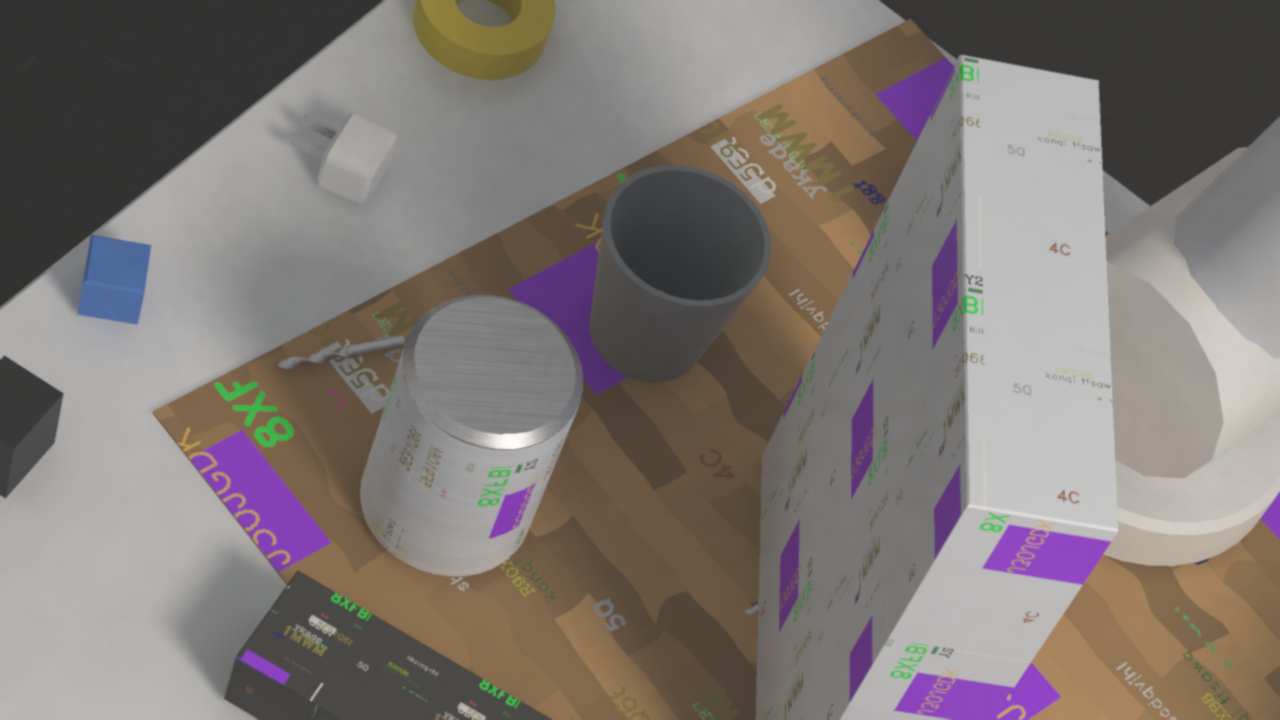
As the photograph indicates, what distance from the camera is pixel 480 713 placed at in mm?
1394

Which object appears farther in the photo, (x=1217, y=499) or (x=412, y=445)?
(x=1217, y=499)

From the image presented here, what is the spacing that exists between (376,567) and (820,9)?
401 millimetres

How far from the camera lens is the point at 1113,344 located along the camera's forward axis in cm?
147.9

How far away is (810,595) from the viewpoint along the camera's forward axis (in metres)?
1.404

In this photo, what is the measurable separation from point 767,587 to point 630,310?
13.3cm

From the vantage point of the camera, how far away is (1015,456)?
3.976ft

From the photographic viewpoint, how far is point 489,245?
5.154 ft

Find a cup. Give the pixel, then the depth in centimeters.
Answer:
[677, 256], 155.8 centimeters

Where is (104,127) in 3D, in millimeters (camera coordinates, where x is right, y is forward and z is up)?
(-370, 2413, 161)

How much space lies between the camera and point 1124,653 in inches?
60.18

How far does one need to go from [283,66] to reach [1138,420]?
1118 mm

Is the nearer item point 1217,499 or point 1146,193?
point 1217,499

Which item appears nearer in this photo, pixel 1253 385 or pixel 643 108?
pixel 1253 385

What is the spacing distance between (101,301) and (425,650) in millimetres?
220

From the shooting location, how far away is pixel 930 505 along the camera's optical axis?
1244mm

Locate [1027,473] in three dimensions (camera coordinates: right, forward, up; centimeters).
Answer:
(13.4, 120.9, -3.9)

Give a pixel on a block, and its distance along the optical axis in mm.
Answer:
(114, 279), 1484 mm

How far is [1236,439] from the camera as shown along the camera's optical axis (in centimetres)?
147.2
